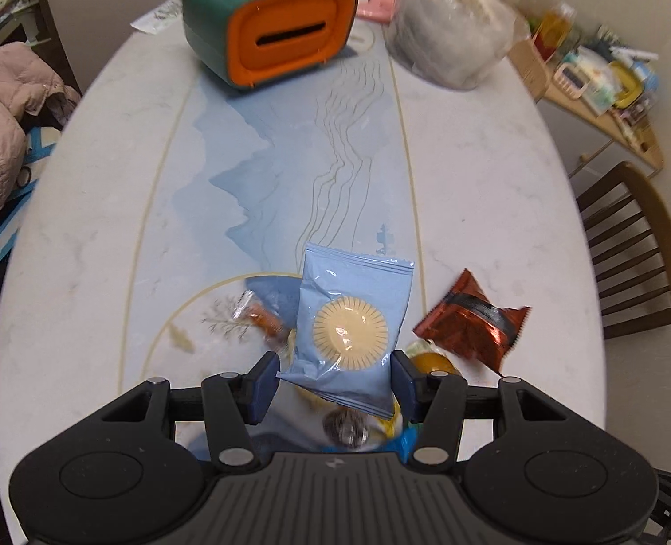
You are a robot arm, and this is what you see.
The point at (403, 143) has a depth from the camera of 40.0 cm.
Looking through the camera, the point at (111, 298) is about 26.9 cm away.
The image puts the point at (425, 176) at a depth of 38.7 cm.
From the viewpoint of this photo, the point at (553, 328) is 35.4 cm away.
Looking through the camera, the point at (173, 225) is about 30.6 cm away.
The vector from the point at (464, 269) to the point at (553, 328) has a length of 16.0 cm.
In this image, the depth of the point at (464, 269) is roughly 33.4 cm.
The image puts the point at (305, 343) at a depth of 15.1 cm.
